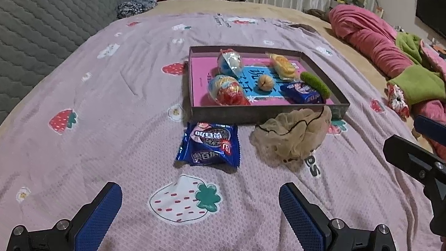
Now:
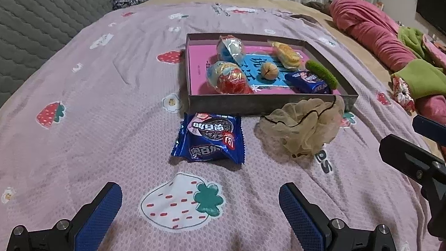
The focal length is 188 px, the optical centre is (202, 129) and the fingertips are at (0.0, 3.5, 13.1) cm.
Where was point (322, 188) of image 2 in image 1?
[310, 189]
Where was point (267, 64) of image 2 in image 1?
[263, 77]
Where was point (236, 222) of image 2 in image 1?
[231, 217]
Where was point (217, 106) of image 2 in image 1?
[217, 116]
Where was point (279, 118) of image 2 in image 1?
[271, 127]
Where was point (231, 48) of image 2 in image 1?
[230, 62]
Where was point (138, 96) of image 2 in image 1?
[145, 106]
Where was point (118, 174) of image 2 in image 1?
[129, 176]
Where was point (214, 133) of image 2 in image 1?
[213, 141]
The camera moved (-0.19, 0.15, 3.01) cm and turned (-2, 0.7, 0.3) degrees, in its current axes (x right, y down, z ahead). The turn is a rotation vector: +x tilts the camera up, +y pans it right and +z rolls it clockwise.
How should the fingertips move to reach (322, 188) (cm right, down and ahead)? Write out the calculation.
Same point in image 1: (310, 189)
Lens distortion: too large to triangulate
Estimated depth: about 16.8 cm
Right of the camera: about 13.2 cm
Down from the camera: about 6.4 cm
Offset = (right, down, depth) - fingertips = (13.2, 6.4, 16.8) - (0.0, 3.5, 13.1) = (13.2, 2.9, 3.7) cm
Between the fingers? no
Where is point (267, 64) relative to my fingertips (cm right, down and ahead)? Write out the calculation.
Same point in image 1: (263, 77)
Lens distortion: small
Corrected for the turn = (263, 77) rotated by (2, -0.7, -0.3) degrees = (261, 70)
Disparity in x = 261 - 267 = -6 px, too small to triangulate
Estimated depth: about 29.2 cm
Right of the camera: about 11.1 cm
Down from the camera: about -11.0 cm
Offset = (right, down, depth) - fingertips = (11.1, -11.0, 29.2) - (0.0, 3.5, 13.1) = (11.1, -14.5, 16.1) cm
Between the fingers? no
